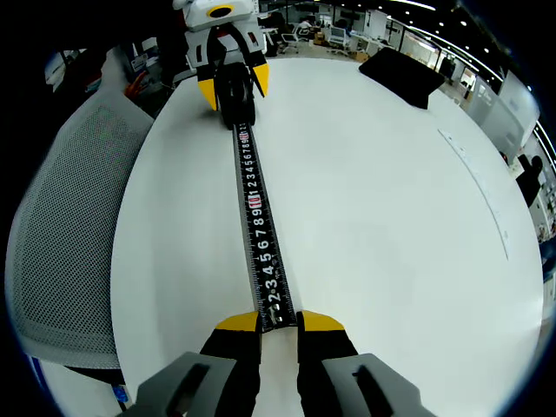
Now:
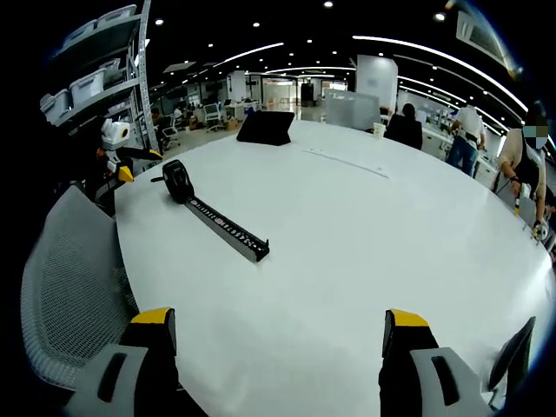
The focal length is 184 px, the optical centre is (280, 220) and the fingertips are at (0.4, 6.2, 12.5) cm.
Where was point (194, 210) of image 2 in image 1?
[235, 146]
